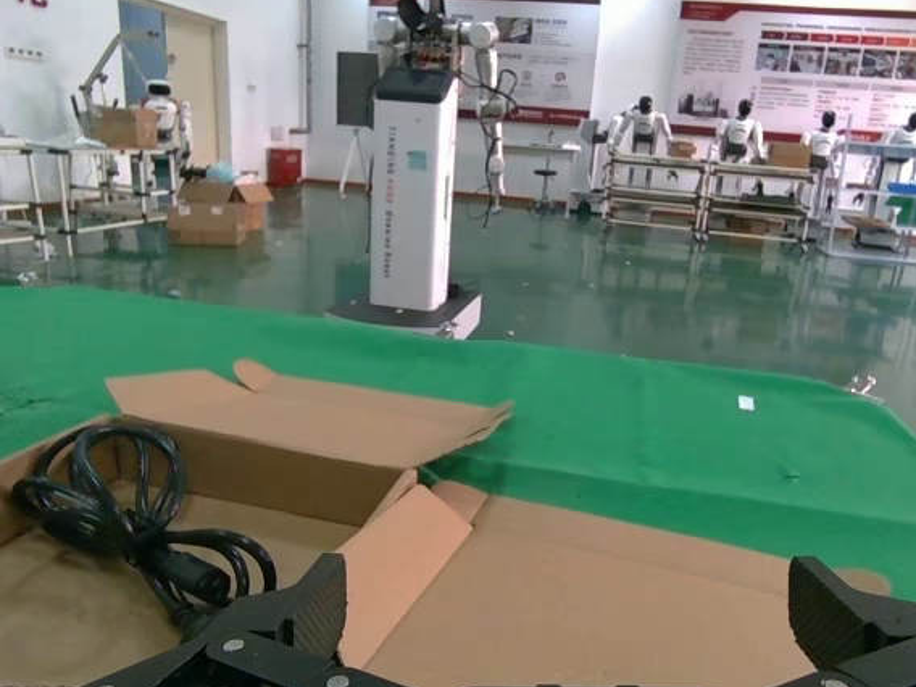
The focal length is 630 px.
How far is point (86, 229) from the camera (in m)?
4.626
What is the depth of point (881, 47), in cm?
605.5
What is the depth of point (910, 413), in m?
2.661
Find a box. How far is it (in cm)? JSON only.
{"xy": [216, 215], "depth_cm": 489.1}
